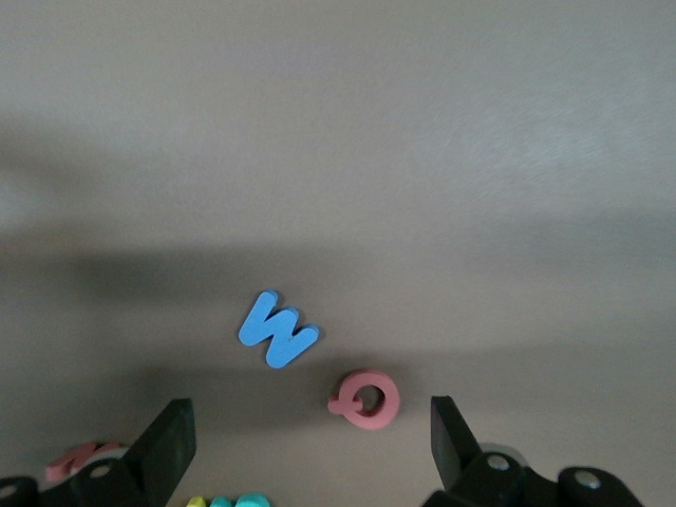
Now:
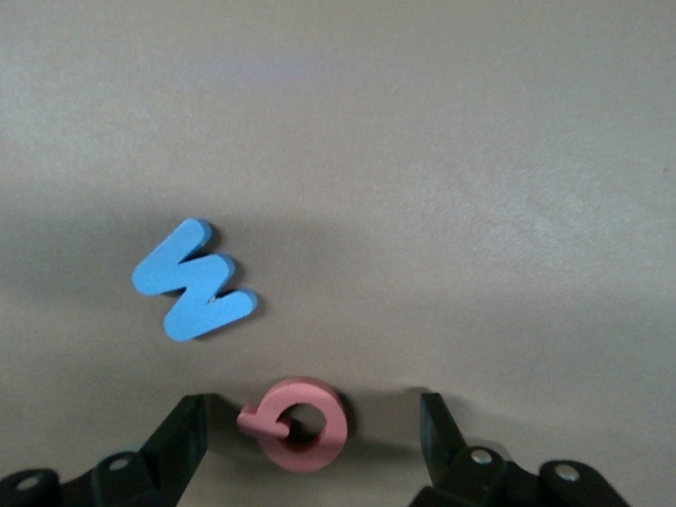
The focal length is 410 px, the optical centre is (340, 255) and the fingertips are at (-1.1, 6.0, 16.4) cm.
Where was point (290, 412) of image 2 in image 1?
[360, 392]
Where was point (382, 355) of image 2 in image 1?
[409, 341]
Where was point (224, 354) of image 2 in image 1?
[307, 368]
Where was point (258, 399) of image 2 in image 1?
[337, 390]
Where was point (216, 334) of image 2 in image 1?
[299, 357]
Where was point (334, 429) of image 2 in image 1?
[391, 398]
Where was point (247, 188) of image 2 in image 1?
[291, 261]
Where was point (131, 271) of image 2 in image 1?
[237, 334]
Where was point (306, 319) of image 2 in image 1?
[352, 332]
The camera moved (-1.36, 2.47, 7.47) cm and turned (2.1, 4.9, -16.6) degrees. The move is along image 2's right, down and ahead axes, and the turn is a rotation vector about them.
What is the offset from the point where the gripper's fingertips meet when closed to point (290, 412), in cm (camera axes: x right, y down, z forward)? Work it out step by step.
In image 1: (360, 392)
Lens distortion: small
With the camera's turn undone = (360, 392) rotated by (-2.1, -4.9, 16.6) degrees = (283, 404)
Shift in y = 404 - 412 = -8 px, too small to triangulate
Depth by eye ≈ 15.0 cm
Right of the camera = (x - centre x) · depth / focal length = (290 - 340) · 15.0 / 410 = -1.8 cm
Down from the camera = (y - centre y) · depth / focal length = (412 - 255) · 15.0 / 410 = 5.7 cm
From the fingertips = (right, down, depth) - fingertips = (-1.8, 5.7, 15.0) - (-1.1, 6.0, 16.4) = (-0.7, -0.3, -1.4) cm
Would the fingertips close on that exact spot? yes
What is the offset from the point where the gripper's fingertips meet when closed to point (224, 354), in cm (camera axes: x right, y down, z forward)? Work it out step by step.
In image 1: (307, 368)
Lens distortion: small, but the shift is too small to rely on once the turn is undone
Depth by eye ≈ 14.9 cm
Right of the camera = (x - centre x) · depth / focal length = (224 - 340) · 14.9 / 410 = -4.2 cm
Down from the camera = (y - centre y) · depth / focal length = (354 - 255) · 14.9 / 410 = 3.6 cm
From the fingertips = (right, down, depth) - fingertips = (-4.2, 3.6, 14.9) - (-1.1, 6.0, 16.4) = (-3.1, -2.4, -1.5) cm
Would the fingertips close on that exact spot? no
